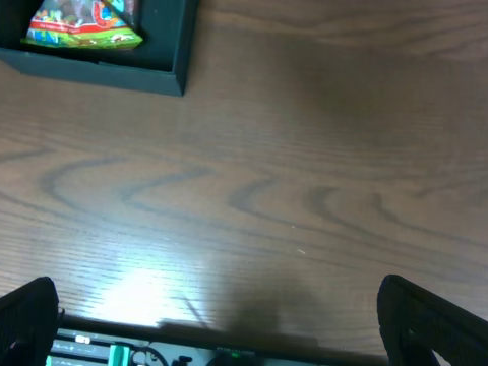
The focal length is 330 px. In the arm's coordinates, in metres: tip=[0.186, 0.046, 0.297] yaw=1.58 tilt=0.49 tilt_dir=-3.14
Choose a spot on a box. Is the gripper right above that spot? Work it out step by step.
Box: at (148, 72)
Where the gripper would land: (213, 225)
Offset right in the picture ≈ -0.068 m
Offset up in the picture ≈ 0.162 m
Picture right, in the arm's axes = (cos(yaw), sin(yaw)) = (cos(1.58), sin(1.58)) = (-0.009, 1.000)
Picture up, in the arm's axes = (-sin(yaw), cos(yaw)) = (-1.000, -0.009)
Move = offset right × picture right + offset up × picture up = -0.068 × (-0.009, 1.000) + 0.162 × (-1.000, -0.009) = (-0.161, -0.069) m
Target = tip + move = (0.186, 0.046) + (-0.161, -0.069) = (0.025, -0.023) m
Distance to move = √((-0.161)² + (-0.069)²) = 0.175 m
Lined up (within 0.02 m)? 0.175 ≥ 0.02, so no
